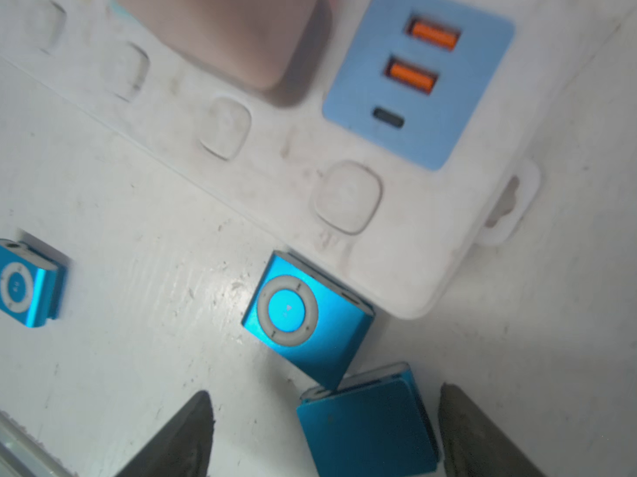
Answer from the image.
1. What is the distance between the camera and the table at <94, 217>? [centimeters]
about 13.8 centimeters
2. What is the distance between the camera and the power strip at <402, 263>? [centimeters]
about 7.4 centimeters
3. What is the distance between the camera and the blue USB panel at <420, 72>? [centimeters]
about 7.3 centimeters
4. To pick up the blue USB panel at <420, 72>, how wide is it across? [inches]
about 1.3 inches
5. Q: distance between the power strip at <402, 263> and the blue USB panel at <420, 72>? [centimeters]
about 4.5 centimeters
